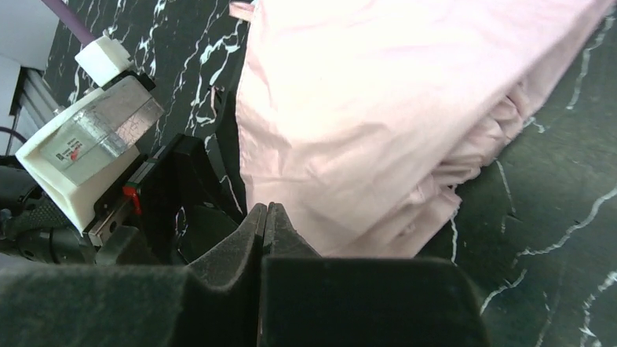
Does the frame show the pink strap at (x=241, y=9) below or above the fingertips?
above
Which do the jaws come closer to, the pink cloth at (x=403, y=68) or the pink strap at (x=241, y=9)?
pink cloth
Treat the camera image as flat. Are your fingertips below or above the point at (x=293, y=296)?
above
